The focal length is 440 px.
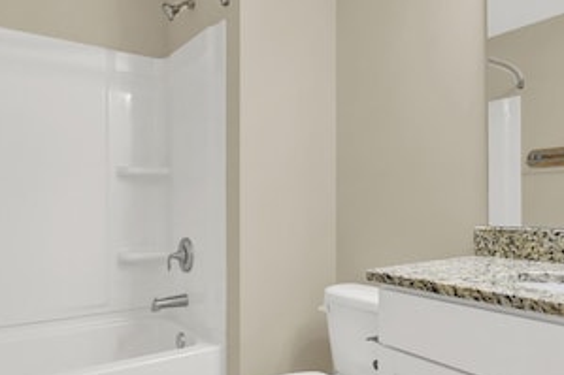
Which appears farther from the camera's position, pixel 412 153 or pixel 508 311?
pixel 412 153

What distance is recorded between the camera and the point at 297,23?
6.73 ft

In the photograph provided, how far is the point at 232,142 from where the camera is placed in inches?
74.4

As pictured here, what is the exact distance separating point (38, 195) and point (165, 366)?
1095mm

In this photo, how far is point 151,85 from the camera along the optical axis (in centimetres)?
255

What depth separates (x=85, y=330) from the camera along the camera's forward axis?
87.4 inches

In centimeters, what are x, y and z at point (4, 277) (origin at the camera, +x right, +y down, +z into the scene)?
(-130, 44, 210)

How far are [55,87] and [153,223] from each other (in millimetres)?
842

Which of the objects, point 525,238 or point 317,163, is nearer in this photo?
point 525,238

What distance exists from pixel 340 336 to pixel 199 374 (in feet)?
2.09

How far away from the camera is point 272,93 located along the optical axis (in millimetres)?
1939

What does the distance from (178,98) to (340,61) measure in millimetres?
884

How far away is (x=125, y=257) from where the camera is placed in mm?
2360

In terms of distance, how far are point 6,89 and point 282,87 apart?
132 centimetres

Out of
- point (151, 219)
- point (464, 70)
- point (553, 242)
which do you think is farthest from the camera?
point (151, 219)

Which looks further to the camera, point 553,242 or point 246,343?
point 246,343

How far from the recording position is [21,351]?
2.06m

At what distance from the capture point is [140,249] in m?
2.46

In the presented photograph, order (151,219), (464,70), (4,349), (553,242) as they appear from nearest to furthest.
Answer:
1. (553,242)
2. (464,70)
3. (4,349)
4. (151,219)

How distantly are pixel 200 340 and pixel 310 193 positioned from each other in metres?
0.85

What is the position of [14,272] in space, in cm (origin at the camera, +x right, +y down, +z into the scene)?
(-127, 42, 213)

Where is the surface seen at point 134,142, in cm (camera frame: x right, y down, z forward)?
(-81, -24, 249)

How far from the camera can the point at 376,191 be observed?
1914mm
